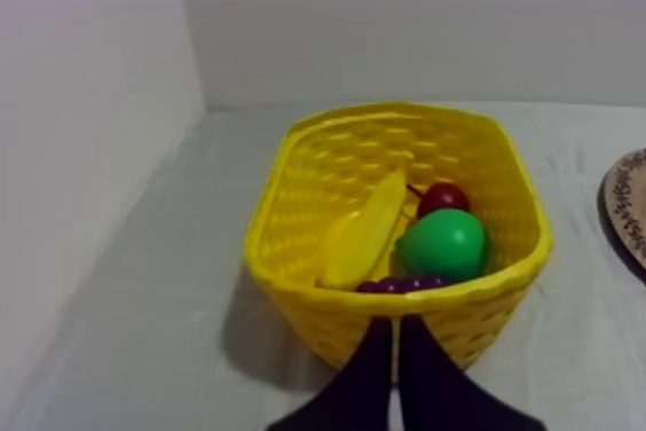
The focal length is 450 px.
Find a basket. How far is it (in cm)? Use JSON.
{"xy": [346, 146], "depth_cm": 41.4}
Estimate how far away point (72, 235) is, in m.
0.394
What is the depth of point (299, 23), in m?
0.621
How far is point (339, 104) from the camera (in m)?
0.682
